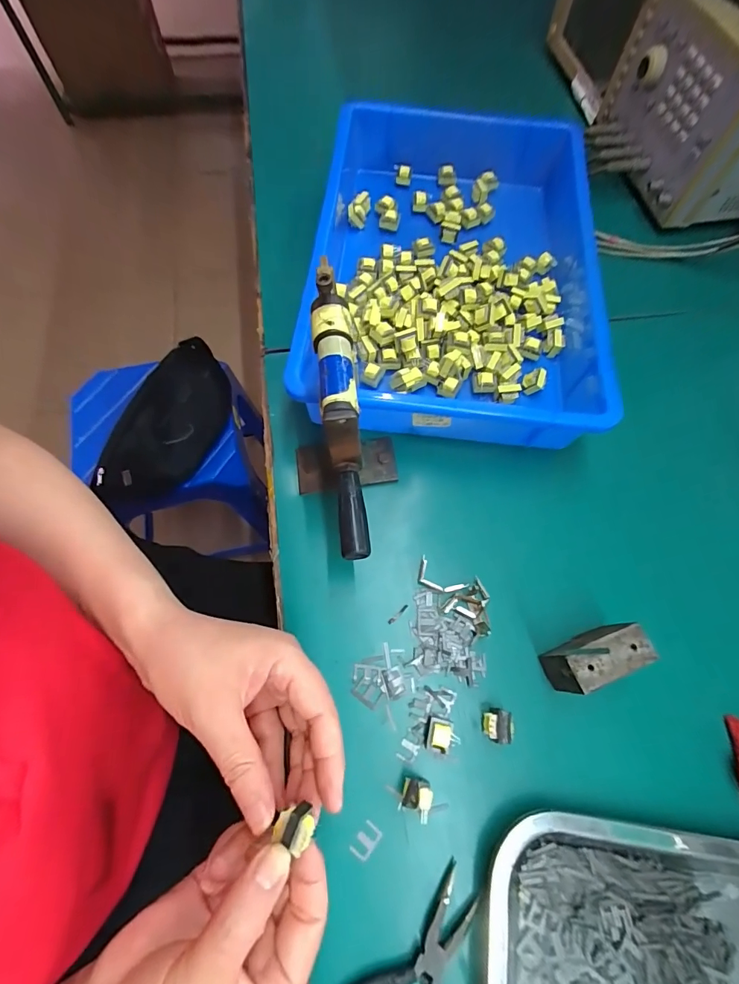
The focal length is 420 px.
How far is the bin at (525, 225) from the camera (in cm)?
39.4
